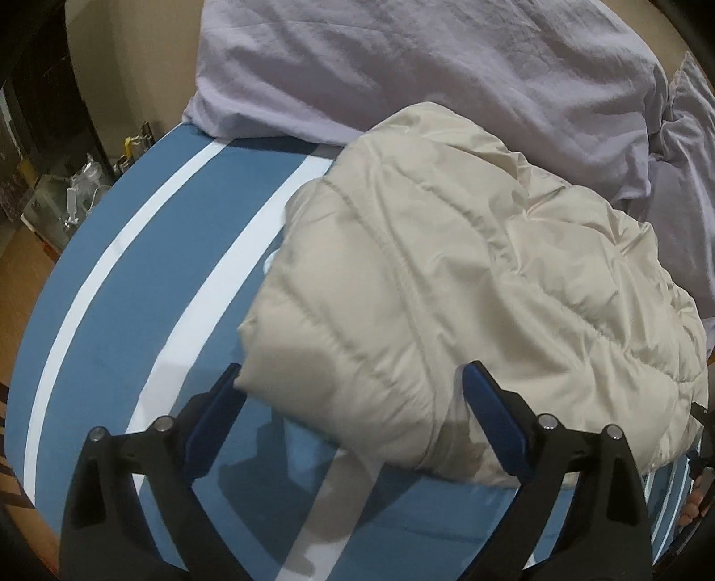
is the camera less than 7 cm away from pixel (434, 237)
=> no
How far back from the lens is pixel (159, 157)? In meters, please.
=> 0.246 m
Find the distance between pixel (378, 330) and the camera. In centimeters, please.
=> 10.4 cm
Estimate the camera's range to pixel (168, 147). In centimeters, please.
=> 25.6 cm
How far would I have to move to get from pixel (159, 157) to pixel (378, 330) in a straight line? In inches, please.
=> 13.4 in
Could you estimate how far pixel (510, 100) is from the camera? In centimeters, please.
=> 16.8 cm
